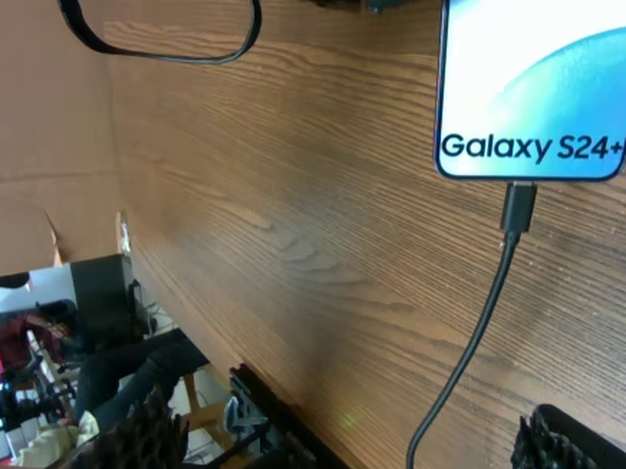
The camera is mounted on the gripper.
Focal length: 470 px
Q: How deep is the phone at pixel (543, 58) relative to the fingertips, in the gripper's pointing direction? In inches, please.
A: 4.5 inches
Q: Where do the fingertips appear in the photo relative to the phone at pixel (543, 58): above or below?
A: Below
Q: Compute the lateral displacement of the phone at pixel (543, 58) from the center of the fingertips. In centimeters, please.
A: Right 6.6 centimeters
